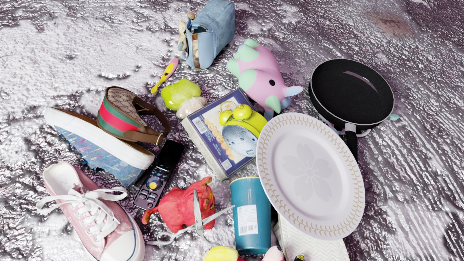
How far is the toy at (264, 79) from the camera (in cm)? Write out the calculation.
Edge pixels: (237, 49), (289, 105)
Physical size across the line of sight ≈ 18.0 cm
Apparent size = √((289 − 237)² + (105 − 49)²) = 76 px
Focal length ≈ 330 px
Depth = focal length × physical size ÷ apparent size = 330 × 18.0 ÷ 76 = 78.2 cm
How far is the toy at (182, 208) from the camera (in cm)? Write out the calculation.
Edge pixels: (143, 224), (212, 191)
Physical size across the line of sight ≈ 13.1 cm
Apparent size = √((212 − 143)² + (224 − 191)²) = 76 px
Depth = focal length × physical size ÷ apparent size = 330 × 13.1 ÷ 76 = 56.9 cm
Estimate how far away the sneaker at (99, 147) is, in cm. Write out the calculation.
Edge pixels: (44, 115), (144, 171)
Physical size across the line of sight ≈ 21.8 cm
Apparent size = √((144 − 44)² + (171 − 115)²) = 115 px
Depth = focal length × physical size ÷ apparent size = 330 × 21.8 ÷ 115 = 62.6 cm
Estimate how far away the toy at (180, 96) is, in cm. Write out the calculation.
Edge pixels: (166, 106), (200, 88)
Physical size across the line of sight ≈ 8.4 cm
Apparent size = √((200 − 166)² + (106 − 88)²) = 38 px
Depth = focal length × physical size ÷ apparent size = 330 × 8.4 ÷ 38 = 72.9 cm
